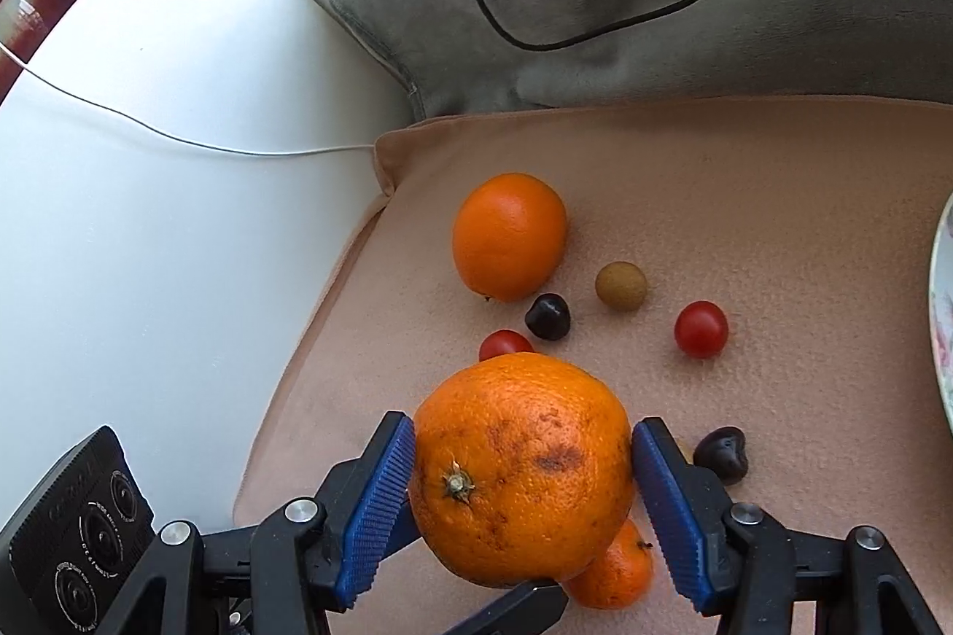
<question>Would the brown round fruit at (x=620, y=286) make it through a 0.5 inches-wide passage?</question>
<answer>no</answer>
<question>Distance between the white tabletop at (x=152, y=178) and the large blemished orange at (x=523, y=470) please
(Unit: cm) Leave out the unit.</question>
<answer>36.3</answer>
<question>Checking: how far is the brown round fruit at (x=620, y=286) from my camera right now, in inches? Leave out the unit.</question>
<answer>8.6</answer>
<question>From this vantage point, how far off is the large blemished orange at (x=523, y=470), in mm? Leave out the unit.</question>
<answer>109</answer>
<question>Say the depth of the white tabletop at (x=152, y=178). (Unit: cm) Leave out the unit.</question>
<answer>26.0</answer>
